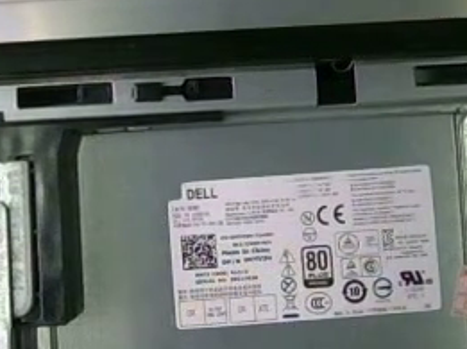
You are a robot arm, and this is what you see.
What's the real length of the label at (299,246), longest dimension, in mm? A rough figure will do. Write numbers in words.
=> seventy-seven millimetres
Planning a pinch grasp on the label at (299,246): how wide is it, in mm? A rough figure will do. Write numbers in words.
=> forty-one millimetres
